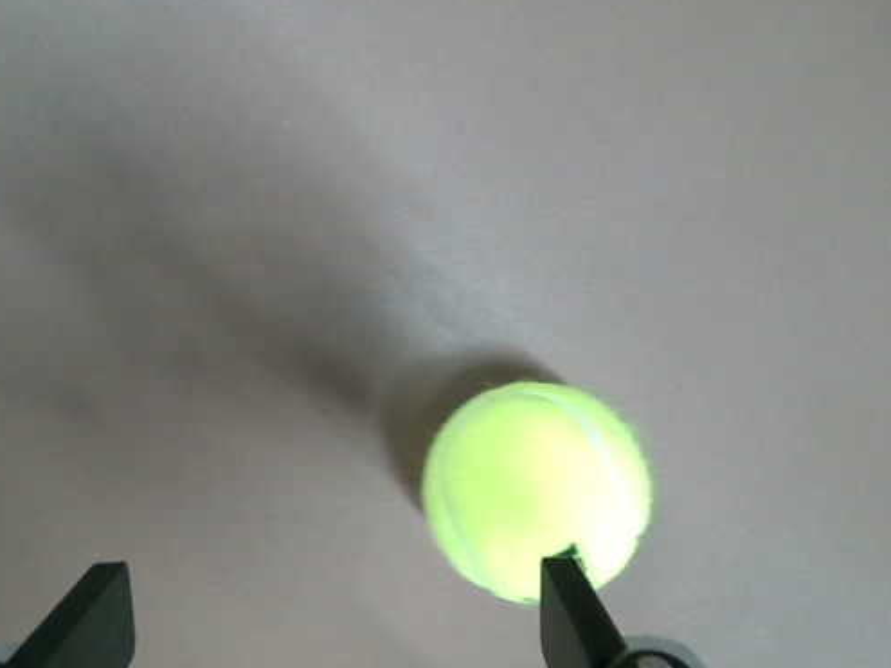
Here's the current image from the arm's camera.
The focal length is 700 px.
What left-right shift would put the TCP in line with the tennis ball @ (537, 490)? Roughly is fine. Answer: 5 centimetres to the right
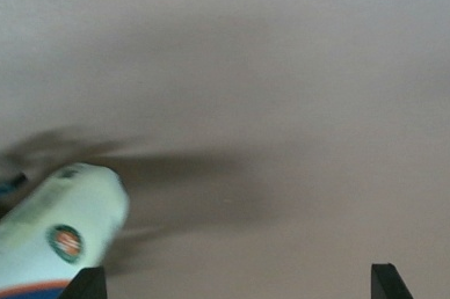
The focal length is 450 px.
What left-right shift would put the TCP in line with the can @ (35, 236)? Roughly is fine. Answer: 14 centimetres to the left
